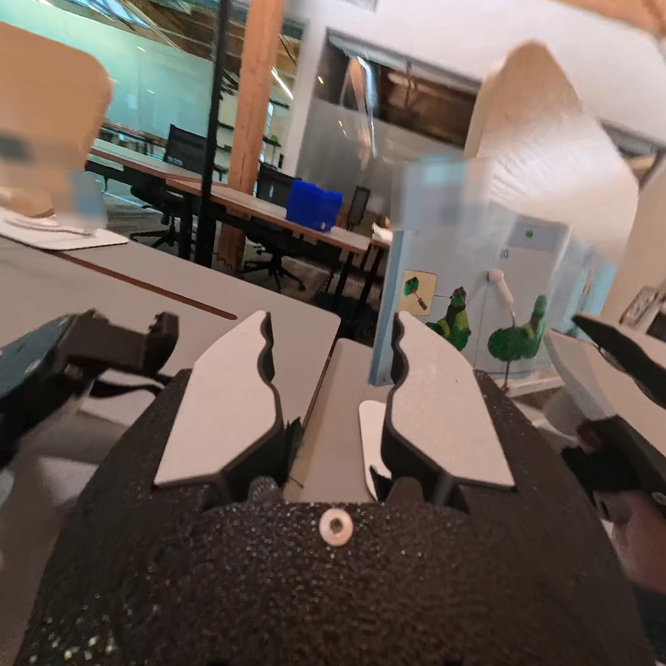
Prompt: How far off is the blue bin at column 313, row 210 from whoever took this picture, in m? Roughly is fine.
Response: 1.6

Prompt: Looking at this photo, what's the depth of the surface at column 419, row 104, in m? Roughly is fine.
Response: 3.2

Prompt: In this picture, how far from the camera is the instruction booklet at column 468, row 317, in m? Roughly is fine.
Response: 0.2

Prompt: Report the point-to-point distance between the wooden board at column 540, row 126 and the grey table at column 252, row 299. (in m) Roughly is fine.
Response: 0.4

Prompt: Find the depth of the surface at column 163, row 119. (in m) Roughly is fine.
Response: 3.6

